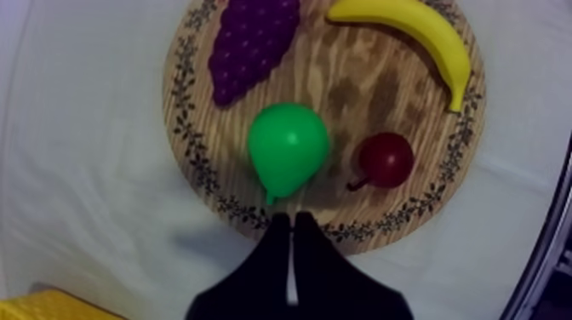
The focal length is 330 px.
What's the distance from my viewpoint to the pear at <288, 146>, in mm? Its depth is about 263 mm.
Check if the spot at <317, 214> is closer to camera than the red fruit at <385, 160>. No
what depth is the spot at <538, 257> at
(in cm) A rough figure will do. About 32 cm from the camera.
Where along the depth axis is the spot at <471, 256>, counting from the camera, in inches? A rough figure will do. 13 in.
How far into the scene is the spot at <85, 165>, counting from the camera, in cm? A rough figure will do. It's 34 cm away.
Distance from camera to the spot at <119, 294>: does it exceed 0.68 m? No
